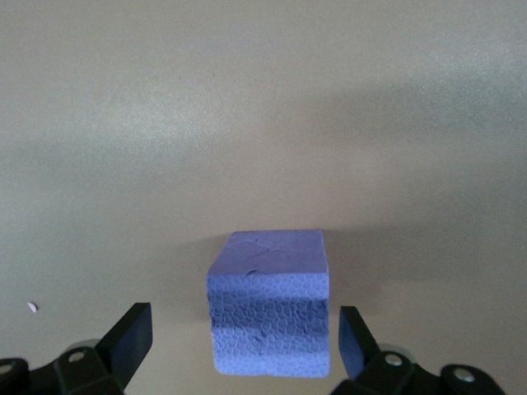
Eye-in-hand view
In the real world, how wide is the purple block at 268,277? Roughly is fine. 6 cm.
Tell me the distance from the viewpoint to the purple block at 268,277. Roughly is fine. 14 cm.
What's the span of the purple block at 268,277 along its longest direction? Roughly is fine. 8 cm.
